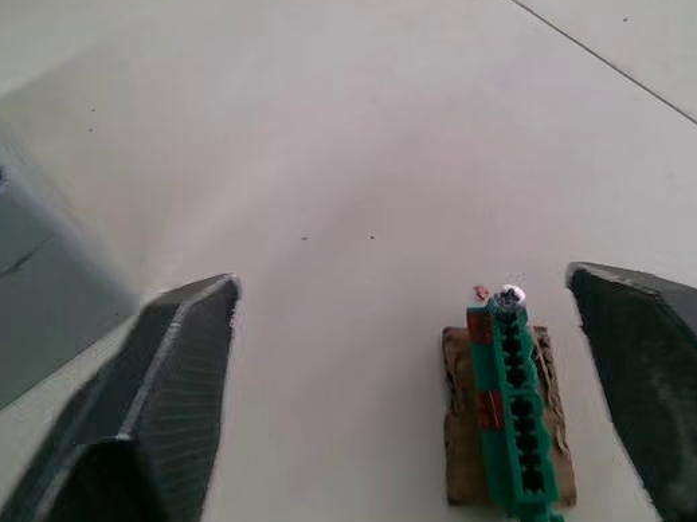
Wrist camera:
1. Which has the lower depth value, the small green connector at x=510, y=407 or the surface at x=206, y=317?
The surface at x=206, y=317.
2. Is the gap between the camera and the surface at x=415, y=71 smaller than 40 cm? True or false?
True.
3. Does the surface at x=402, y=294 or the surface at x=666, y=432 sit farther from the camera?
The surface at x=402, y=294.
